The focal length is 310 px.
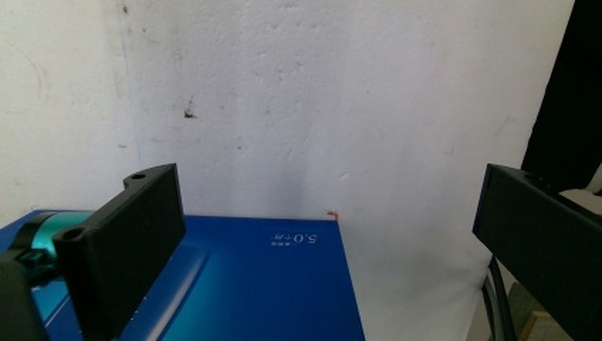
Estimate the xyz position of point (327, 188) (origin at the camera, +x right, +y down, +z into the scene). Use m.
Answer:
(0.021, 0.014, 0.238)

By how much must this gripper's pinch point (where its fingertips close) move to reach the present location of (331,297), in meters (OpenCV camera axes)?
(0.007, 0.063, 0.055)

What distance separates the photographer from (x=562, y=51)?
21.1cm

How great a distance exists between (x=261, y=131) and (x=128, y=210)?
15.2 centimetres

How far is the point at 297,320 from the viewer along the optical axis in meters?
0.15

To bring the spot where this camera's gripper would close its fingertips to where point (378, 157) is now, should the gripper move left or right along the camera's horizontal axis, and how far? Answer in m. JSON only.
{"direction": "right", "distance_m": 0.048}

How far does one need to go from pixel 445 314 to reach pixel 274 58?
0.882ft

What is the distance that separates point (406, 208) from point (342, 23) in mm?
146

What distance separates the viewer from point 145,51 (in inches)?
8.00

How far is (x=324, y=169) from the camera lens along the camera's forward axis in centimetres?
23.3

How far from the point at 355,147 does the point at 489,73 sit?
10.6 centimetres

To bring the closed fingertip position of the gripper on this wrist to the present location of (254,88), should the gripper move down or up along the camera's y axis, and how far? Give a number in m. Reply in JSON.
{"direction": "up", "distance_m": 0.063}

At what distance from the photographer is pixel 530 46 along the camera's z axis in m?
0.21

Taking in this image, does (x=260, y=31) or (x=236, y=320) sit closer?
(x=236, y=320)

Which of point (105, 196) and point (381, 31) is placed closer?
point (381, 31)

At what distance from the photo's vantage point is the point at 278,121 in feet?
0.72

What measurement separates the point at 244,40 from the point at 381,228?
17.5cm

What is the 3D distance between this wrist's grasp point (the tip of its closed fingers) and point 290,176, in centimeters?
12.2

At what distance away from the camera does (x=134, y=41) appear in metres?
0.20

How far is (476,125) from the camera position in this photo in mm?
226

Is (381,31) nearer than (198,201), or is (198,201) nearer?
(381,31)

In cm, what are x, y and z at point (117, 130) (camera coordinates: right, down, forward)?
(-13.1, -2.8, 21.9)

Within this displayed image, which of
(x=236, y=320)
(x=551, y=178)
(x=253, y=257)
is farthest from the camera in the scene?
(x=551, y=178)

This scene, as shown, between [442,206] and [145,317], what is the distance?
0.22 meters

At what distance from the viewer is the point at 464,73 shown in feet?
0.70

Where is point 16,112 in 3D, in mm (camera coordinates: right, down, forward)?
(-199, -40, 214)

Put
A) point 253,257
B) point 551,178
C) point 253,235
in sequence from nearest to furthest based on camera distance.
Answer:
point 253,257 → point 253,235 → point 551,178
